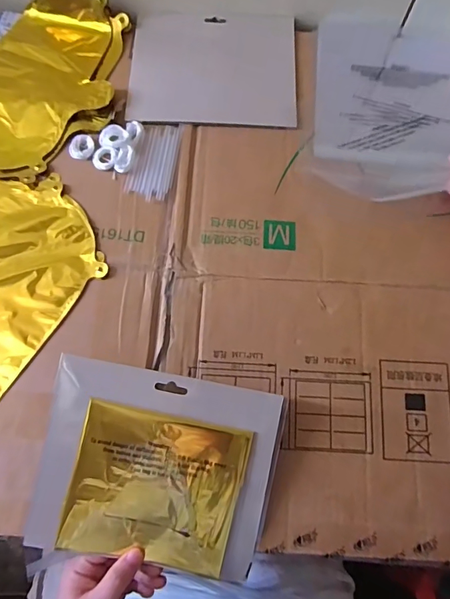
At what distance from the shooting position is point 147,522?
376mm

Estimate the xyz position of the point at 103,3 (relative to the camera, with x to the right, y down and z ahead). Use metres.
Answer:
(-0.145, -0.354, 0.515)

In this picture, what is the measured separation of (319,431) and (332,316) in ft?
0.36

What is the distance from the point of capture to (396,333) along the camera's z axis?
1.397 ft

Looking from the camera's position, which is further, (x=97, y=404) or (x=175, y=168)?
(x=175, y=168)

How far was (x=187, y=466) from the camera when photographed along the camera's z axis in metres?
0.37

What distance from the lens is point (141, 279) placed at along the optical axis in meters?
0.43

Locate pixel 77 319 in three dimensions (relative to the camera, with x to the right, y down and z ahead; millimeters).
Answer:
(-145, 19, 424)

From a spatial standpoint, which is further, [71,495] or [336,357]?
[336,357]

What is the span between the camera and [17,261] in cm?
44.0

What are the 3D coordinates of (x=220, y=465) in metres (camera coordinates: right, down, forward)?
(-0.004, 0.144, 0.374)

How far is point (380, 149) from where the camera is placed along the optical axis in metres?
0.48

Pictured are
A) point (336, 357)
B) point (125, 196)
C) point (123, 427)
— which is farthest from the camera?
point (125, 196)

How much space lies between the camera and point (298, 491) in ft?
1.28

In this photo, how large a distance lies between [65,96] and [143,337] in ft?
0.95

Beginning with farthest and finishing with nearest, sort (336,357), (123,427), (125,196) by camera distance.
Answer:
(125,196), (336,357), (123,427)

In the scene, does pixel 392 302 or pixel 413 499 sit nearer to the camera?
pixel 413 499

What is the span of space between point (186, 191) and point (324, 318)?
0.20 m

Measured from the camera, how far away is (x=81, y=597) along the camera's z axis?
0.36m

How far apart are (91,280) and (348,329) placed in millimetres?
259

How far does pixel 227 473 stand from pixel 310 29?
52.4 centimetres

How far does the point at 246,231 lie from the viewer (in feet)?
1.48

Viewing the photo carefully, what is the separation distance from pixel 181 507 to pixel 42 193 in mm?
346
